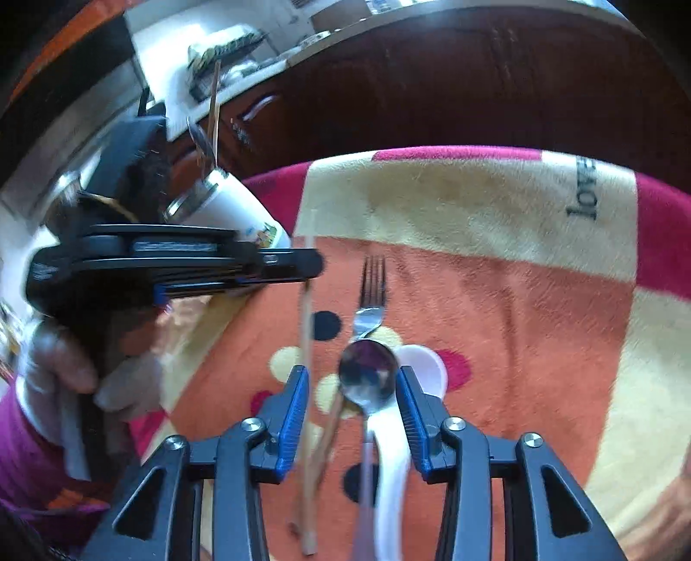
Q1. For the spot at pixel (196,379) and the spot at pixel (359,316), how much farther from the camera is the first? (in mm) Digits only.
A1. 46

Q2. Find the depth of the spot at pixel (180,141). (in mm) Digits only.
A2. 586

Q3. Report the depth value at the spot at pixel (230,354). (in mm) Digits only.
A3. 244

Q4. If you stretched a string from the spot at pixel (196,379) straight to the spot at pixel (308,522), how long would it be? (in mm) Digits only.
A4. 194

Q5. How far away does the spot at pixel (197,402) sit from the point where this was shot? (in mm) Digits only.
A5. 228

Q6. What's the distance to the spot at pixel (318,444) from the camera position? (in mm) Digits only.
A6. 154

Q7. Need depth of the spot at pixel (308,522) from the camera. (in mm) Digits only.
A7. 123

